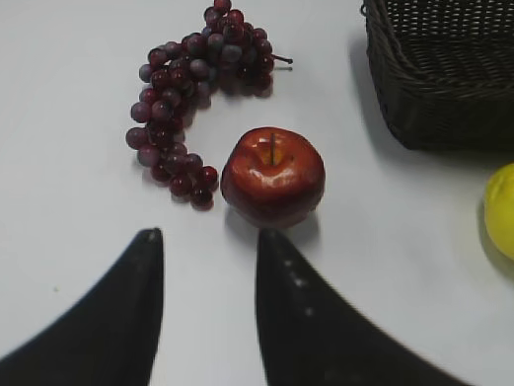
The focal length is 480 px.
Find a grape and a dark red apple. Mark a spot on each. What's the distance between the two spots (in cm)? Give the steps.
Grape: at (193, 94), depth ≈ 46.4 cm
Dark red apple: at (274, 175), depth ≈ 32.4 cm
Difference in the image plane ≈ 8.6 cm
Depth difference = 46.4 - 32.4 = 14.0 cm
Straight-line distance = sqrt(difference in the image plane^2 + depth difference^2) = sqrt(8.6^2 + 14.0^2) = 16.4 cm
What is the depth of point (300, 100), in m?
0.47
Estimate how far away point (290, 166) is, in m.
0.33
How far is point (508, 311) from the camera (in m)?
0.33
